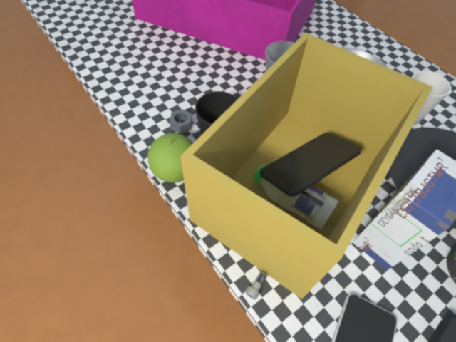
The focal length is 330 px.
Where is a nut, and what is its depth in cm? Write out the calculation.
Pixel: (181, 117)
Opposite edges: (169, 121), (192, 121)
Apparent size = 192 - 169 = 23 px
Actual size ≈ 4.0 cm
Depth = focal length · actual size / apparent size = 330 · 4.0 / 23 = 57.4 cm
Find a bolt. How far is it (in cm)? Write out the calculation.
Pixel: (256, 286)
Opposite edges: (250, 296), (262, 272)
Apparent size = √((262 - 250)² + (296 - 272)²) = 27 px
Actual size ≈ 3.7 cm
Depth = focal length · actual size / apparent size = 330 · 3.7 / 27 = 45.2 cm
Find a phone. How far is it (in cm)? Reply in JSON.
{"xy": [309, 163], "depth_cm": 50.5}
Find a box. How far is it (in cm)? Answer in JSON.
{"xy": [413, 213], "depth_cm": 37.8}
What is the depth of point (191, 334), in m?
1.008
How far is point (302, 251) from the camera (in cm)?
35.4
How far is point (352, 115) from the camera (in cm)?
55.5
